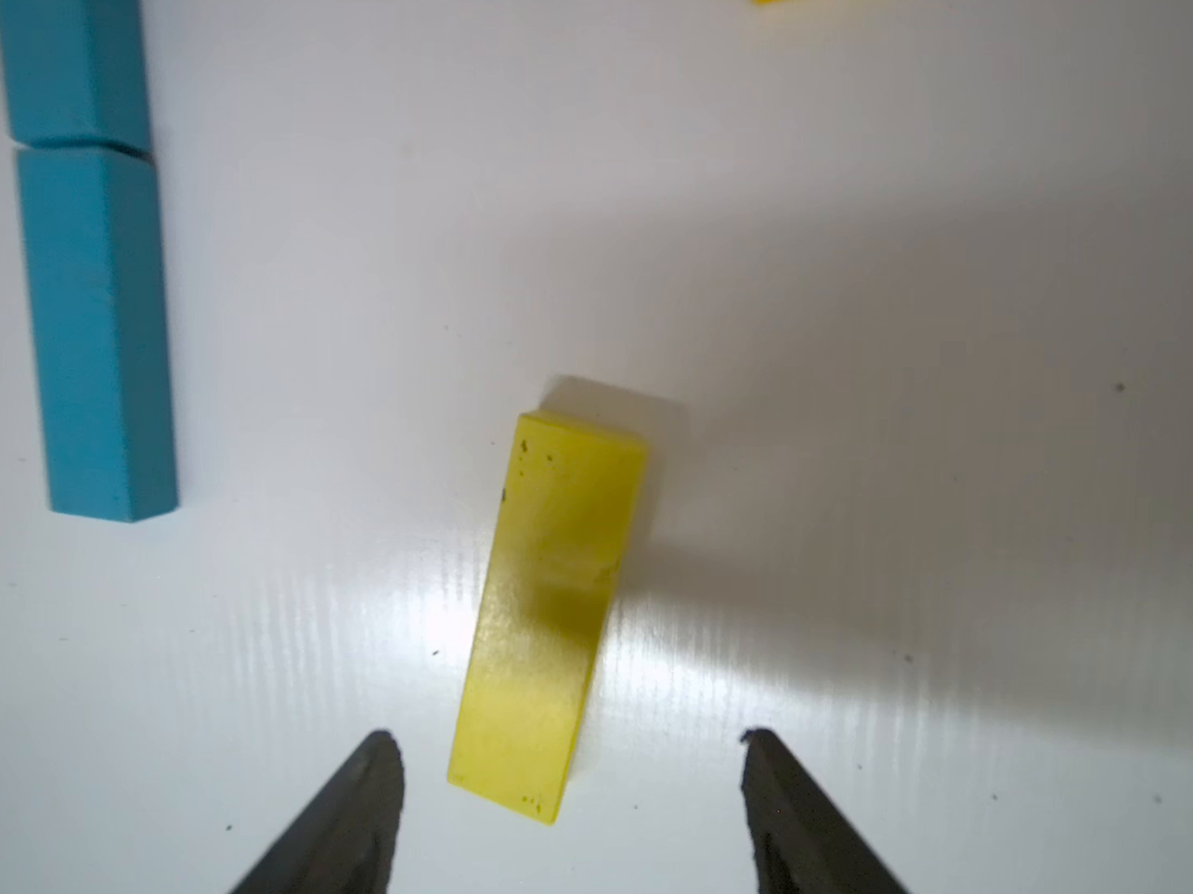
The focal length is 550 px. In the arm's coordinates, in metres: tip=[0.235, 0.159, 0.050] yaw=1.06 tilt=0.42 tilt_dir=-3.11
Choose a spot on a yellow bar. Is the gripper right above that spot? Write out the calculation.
Yellow bar: pixel (575, 469)
Going straight down, the gripper lands at: (593, 679)
Offset right in the picture ~ -0.003 m
Offset up in the picture ~ 0.045 m
Picture right, in the arm's axes = (cos(yaw), sin(yaw)) = (cos(1.06), sin(1.06)) = (0.489, 0.872)
Picture up, in the arm's axes = (-sin(yaw), cos(yaw)) = (-0.872, 0.489)
Move = offset right * picture right + offset up * picture up = -0.003 * (0.489, 0.872) + 0.045 * (-0.872, 0.489) = (-0.041, 0.019) m
New position = tip + move = (0.235, 0.159) + (-0.041, 0.019) = (0.194, 0.178) m
Length of the move = sqrt((-0.041)**2 + 0.019**2) = 0.045 m
Lined up (within 0.02 m)? 0.045 >= 0.02, so no
